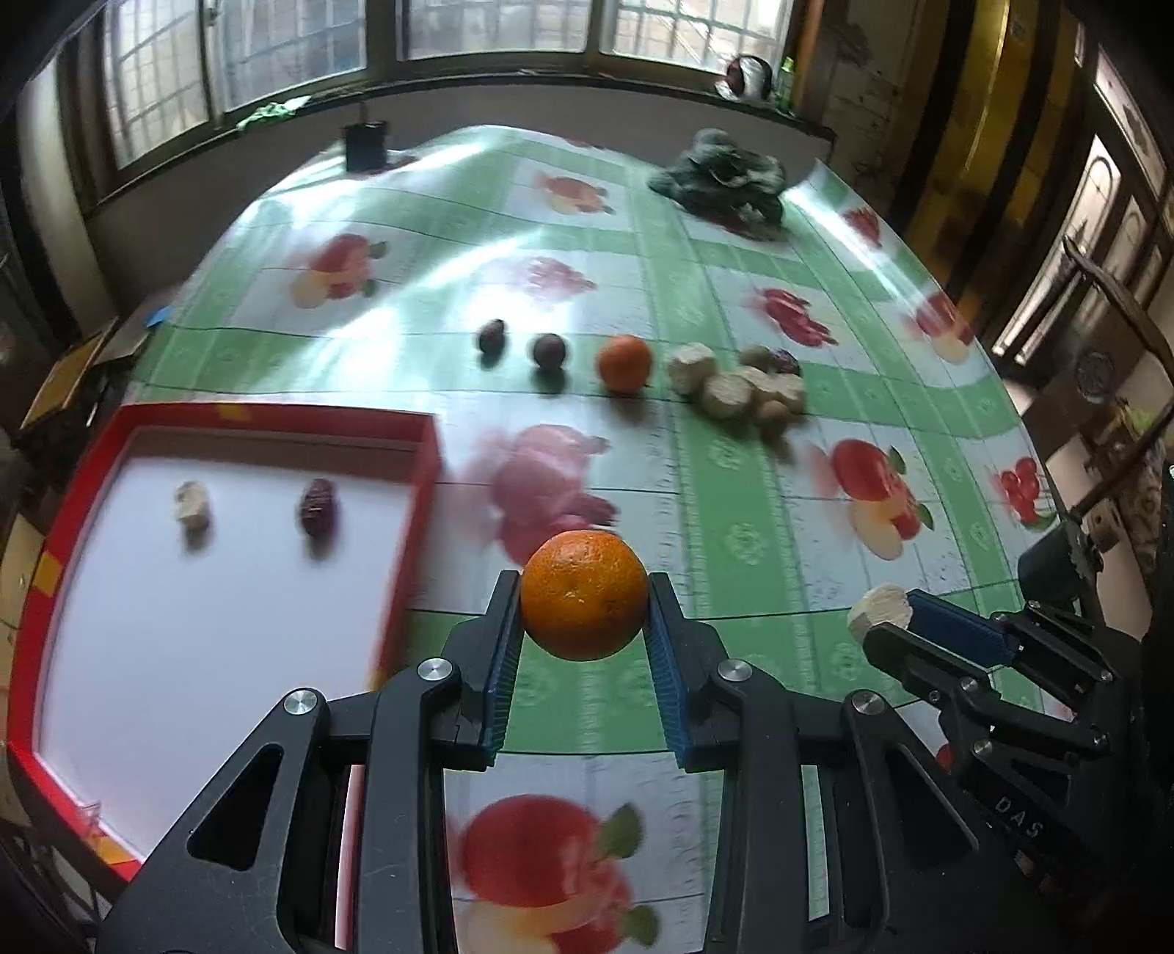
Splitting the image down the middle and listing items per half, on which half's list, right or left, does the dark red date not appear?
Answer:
Right
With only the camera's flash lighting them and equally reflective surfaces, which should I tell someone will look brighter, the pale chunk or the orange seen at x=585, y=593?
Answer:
The orange
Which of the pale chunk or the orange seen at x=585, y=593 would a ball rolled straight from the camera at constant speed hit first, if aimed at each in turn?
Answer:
The orange
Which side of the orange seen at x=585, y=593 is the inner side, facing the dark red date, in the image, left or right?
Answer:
Left
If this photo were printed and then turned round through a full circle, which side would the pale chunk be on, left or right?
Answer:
Left
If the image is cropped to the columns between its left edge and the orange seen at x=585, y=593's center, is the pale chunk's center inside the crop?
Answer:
Yes
